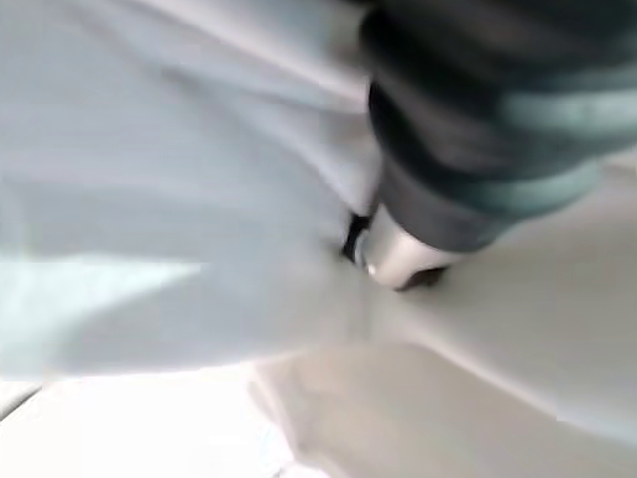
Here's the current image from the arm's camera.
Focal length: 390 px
* **the point at [69, 128] observed depth (centimetres):** 9.7
* **nearer the camera, the point at [353, 9] or the point at [99, 315]:** point at [353, 9]
* **the point at [93, 351] camera depth (centimetres):** 10.8
